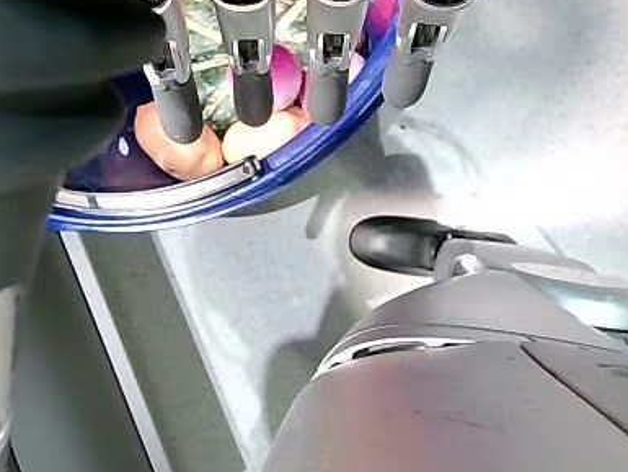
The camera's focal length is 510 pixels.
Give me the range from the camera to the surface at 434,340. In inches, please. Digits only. 7.3
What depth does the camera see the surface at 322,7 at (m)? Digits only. 0.158
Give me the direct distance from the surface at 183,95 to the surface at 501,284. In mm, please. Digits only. 180
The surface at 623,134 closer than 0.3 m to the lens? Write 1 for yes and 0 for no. 0
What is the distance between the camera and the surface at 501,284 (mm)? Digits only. 264
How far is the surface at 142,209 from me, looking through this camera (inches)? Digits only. 15.2
